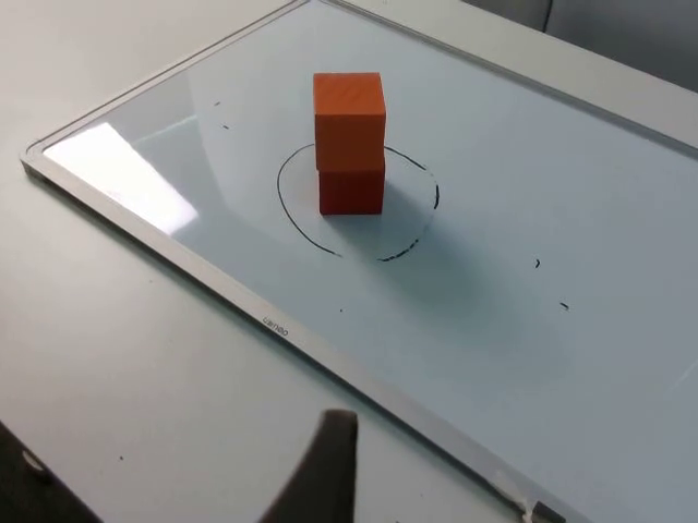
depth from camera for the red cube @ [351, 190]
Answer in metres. Maybe 0.509 metres.
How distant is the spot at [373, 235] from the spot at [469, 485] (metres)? Around 0.206 metres, point to point.
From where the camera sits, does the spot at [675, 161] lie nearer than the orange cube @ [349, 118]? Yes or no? No.
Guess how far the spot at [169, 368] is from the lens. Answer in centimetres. It's 44.4 centimetres away.
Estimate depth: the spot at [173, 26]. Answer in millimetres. Approximately 729 millimetres.
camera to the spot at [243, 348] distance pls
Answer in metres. 0.457 metres.
